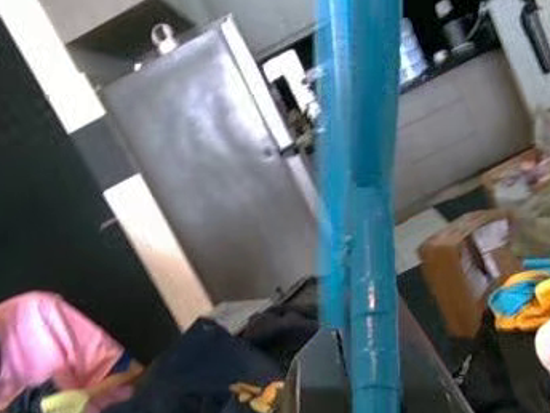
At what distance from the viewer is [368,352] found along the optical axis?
7.4 cm

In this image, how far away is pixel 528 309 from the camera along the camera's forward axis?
0.807 meters

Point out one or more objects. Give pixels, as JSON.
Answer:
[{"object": "pink shirt", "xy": [35, 340]}]

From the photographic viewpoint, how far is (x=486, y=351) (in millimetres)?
820

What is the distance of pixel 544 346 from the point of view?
71.3 cm

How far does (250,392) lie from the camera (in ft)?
1.797
